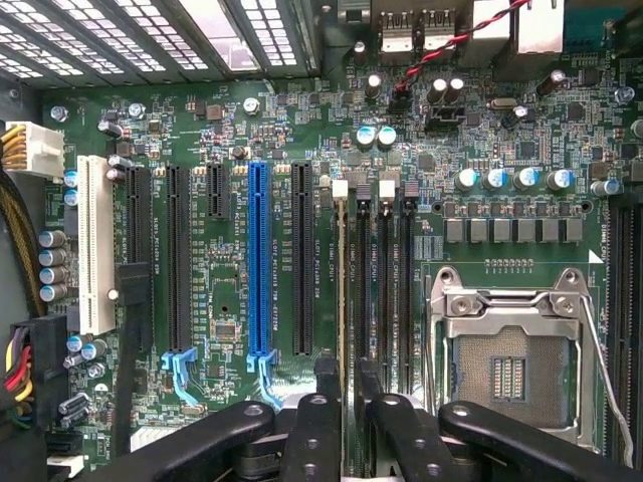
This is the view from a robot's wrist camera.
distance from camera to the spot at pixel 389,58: 17.6 cm.
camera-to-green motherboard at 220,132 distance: 19.4 cm.
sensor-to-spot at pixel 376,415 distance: 10.0 cm.
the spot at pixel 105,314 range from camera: 19.2 cm.
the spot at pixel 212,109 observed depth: 19.2 cm.
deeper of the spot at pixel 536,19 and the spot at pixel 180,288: The spot at pixel 180,288.
